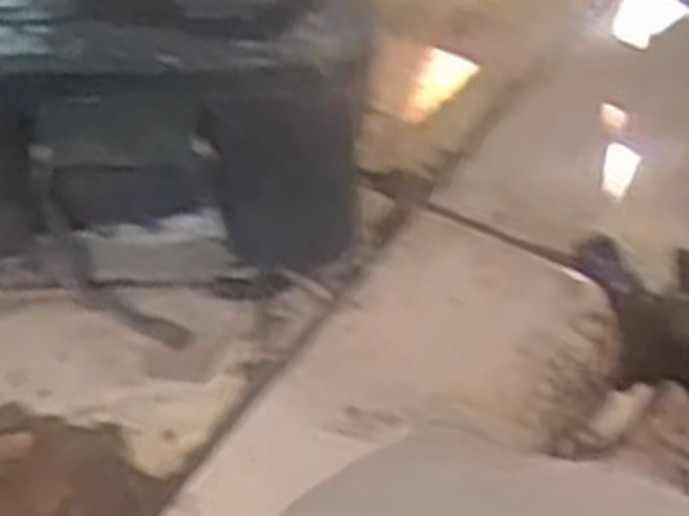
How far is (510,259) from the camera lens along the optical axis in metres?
1.153

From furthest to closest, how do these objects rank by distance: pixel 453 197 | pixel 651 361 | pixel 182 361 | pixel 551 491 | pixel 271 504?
pixel 453 197, pixel 182 361, pixel 271 504, pixel 651 361, pixel 551 491

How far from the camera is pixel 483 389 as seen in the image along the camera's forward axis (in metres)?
1.066

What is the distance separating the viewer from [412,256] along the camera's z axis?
115.3 centimetres

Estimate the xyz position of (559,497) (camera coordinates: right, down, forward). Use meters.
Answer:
(0.056, 0.062, 0.371)

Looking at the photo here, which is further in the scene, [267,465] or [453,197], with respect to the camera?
[453,197]

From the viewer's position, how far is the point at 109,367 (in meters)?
1.068

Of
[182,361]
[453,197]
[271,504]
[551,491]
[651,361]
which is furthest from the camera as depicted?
[453,197]

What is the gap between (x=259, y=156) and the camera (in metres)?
1.063

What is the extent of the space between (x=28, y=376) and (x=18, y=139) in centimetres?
18.0

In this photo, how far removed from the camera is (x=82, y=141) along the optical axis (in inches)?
39.66

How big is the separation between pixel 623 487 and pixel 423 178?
33.62 inches

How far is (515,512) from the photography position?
0.364 meters

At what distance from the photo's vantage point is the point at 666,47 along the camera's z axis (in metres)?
1.428

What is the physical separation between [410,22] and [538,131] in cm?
19.7

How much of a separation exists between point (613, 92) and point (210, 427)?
0.543 meters

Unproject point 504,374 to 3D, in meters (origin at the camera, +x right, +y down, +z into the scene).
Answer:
(0.122, 0.088, 1.074)

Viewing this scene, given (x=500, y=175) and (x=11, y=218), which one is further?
(x=500, y=175)

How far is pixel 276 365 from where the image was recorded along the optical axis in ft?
3.501

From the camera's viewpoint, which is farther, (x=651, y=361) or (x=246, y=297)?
(x=246, y=297)

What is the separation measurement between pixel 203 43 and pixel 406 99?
0.345 m

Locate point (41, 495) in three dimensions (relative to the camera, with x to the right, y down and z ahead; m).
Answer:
(-0.206, 0.161, 0.962)

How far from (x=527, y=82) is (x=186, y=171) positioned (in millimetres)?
401
